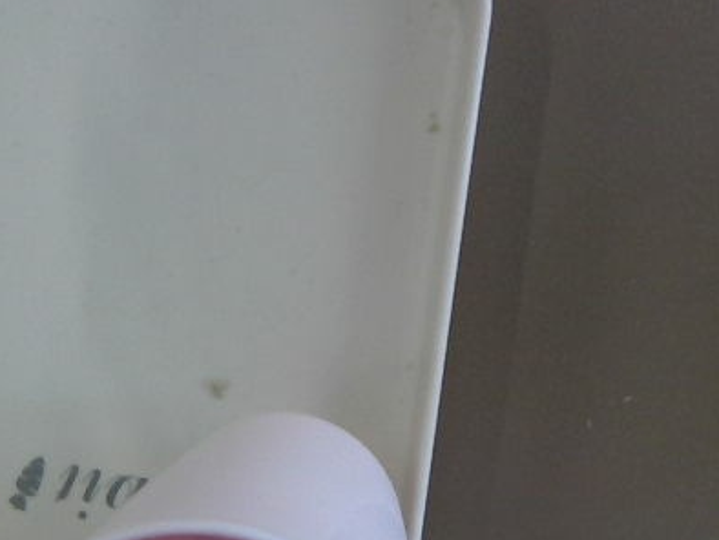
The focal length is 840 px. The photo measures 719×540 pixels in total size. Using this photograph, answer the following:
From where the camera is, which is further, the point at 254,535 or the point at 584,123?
the point at 584,123

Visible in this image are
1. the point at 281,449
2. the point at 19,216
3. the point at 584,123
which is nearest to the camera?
the point at 281,449

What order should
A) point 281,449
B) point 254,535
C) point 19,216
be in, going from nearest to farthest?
point 254,535 → point 281,449 → point 19,216

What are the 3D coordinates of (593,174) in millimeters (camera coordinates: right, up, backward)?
(60, 24, -215)

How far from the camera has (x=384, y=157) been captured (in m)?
0.22

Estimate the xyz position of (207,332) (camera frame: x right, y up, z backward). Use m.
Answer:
(-0.042, -0.017, -0.233)

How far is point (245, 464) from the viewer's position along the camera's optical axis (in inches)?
6.99

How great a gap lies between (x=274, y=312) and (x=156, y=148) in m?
0.06

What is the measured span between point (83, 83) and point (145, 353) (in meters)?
0.08

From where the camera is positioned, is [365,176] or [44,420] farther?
[44,420]

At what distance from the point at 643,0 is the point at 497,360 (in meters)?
0.10

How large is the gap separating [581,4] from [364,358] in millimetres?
107

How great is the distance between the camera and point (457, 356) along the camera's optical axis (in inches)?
8.85

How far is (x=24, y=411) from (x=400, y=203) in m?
0.12

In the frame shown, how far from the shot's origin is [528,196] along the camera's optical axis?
0.714 ft

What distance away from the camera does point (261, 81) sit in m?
0.22

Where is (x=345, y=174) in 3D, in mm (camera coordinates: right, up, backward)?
(-4, 25, -223)

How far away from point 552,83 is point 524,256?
4.5cm

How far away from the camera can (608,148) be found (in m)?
0.21

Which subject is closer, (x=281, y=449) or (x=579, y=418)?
(x=281, y=449)

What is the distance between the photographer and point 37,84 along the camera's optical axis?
9.17 inches

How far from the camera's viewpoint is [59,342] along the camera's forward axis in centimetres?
24.0

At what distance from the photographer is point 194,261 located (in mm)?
232
